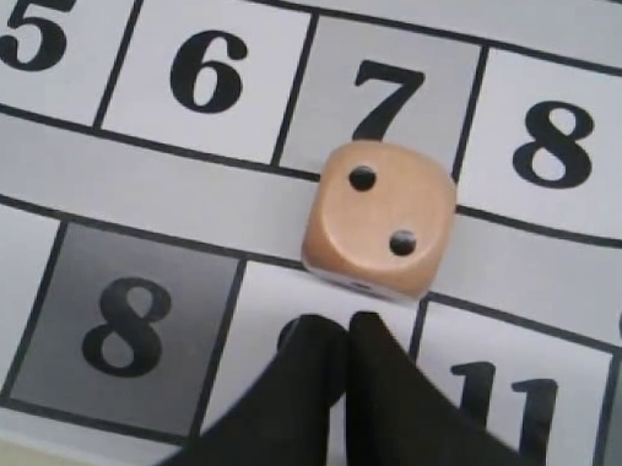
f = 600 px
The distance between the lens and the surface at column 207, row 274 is 15.1 centimeters.
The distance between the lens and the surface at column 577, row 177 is 15.1 centimeters.
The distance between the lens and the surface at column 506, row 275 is 14.8 centimeters.
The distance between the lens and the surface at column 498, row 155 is 15.3 centimeters.
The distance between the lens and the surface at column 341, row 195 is 12.4 centimeters.
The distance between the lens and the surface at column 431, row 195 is 12.5 centimeters.
